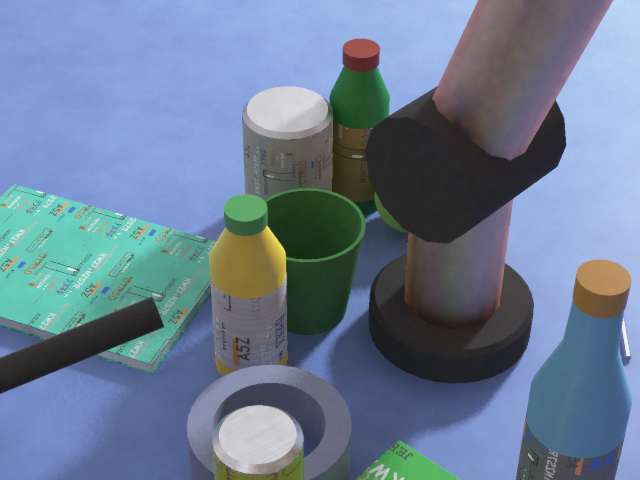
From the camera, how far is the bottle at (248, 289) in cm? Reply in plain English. 91 cm, roughly.
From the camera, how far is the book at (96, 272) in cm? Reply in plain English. Roughly 105 cm from the viewpoint.
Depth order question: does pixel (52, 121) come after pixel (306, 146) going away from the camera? yes
